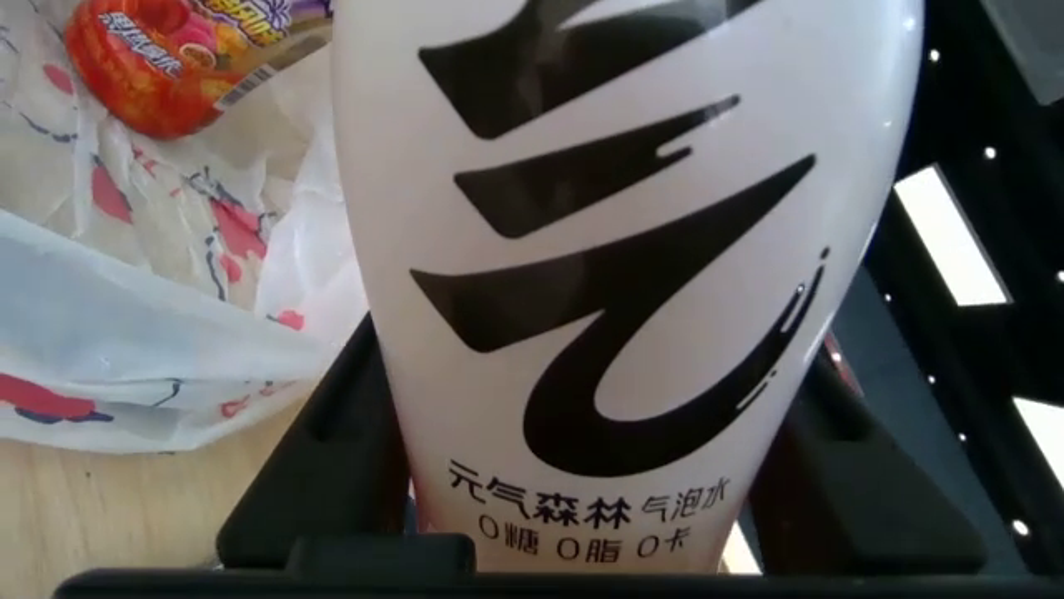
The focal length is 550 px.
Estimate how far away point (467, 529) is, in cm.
8.2
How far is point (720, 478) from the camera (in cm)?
7.5
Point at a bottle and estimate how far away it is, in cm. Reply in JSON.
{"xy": [619, 157], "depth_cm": 5.1}
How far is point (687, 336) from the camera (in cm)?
6.0
